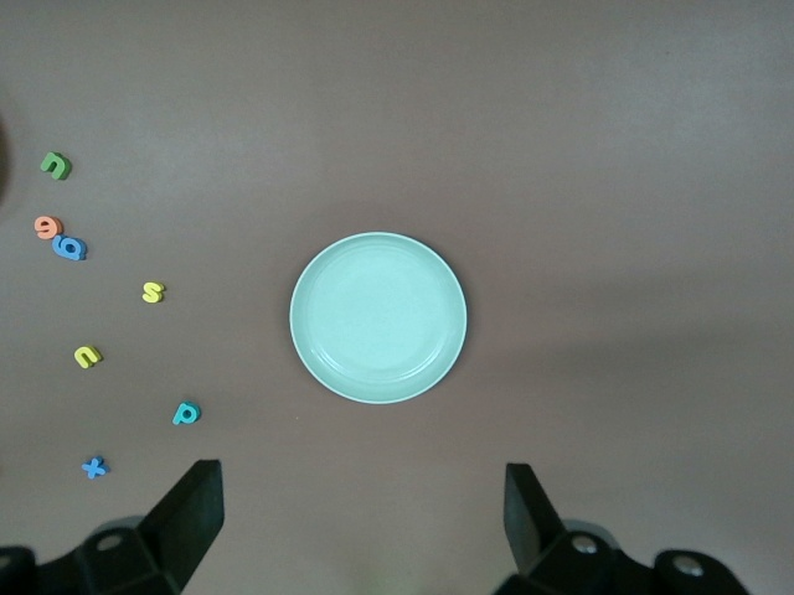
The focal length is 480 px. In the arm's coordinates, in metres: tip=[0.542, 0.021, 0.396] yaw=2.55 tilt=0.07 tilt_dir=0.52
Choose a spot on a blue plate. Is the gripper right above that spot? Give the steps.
Blue plate: pixel (379, 304)
Where the gripper would land: (398, 290)
Error right in the picture ≈ -0.021 m
Error up in the picture ≈ -0.017 m
Picture right, in the arm's axes = (cos(yaw), sin(yaw)) = (cos(2.55), sin(2.55)) = (-0.830, 0.558)
Picture up, in the arm's axes = (-sin(yaw), cos(yaw)) = (-0.558, -0.830)
Move = error right × picture right + error up × picture up = -0.021 × (-0.830, 0.558) + (-0.017) × (-0.558, -0.830) = (0.027, 0.002) m
New position = tip + move = (0.542, 0.021) + (0.027, 0.002) = (0.569, 0.023) m
Distance to move = √(0.027² + 0.002²) = 0.027 m
Lined up (within 0.02 m)? 0.027 ≥ 0.02, so no
